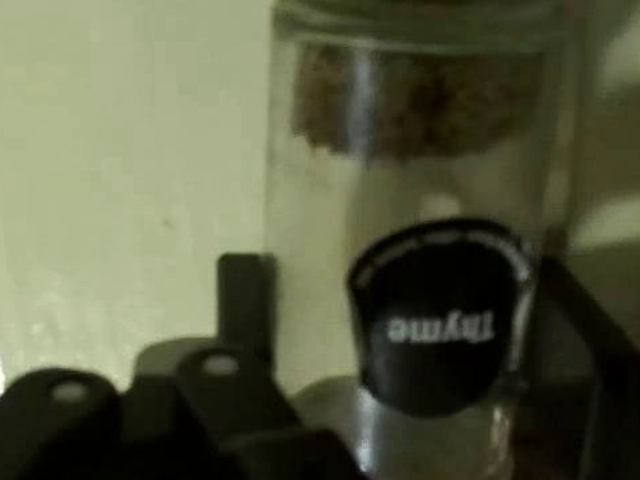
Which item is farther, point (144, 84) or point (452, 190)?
point (144, 84)

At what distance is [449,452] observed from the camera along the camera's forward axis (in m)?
0.15

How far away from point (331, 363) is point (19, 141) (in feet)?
0.25

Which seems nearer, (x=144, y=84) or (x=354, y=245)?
(x=354, y=245)

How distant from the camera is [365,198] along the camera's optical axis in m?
0.14

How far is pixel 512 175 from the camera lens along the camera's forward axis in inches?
5.61

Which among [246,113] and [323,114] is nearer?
[323,114]

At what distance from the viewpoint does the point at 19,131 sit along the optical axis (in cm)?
18.0

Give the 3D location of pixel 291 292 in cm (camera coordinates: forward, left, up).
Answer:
(15.1, 0.5, -0.8)

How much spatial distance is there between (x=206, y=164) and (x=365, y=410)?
0.06 metres

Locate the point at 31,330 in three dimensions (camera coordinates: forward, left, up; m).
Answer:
(0.197, 0.059, -0.019)

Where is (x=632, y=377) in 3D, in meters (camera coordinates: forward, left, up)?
(0.129, -0.038, -0.017)

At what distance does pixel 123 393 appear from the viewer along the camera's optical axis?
12.5 centimetres

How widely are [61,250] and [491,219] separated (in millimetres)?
89

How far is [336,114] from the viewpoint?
0.14 meters

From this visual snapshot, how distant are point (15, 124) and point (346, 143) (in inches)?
2.90

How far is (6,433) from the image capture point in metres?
0.11

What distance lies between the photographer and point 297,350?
0.15 m

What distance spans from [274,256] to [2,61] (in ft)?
0.22

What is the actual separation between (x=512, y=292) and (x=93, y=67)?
3.31 inches

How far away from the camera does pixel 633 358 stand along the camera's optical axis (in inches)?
5.28
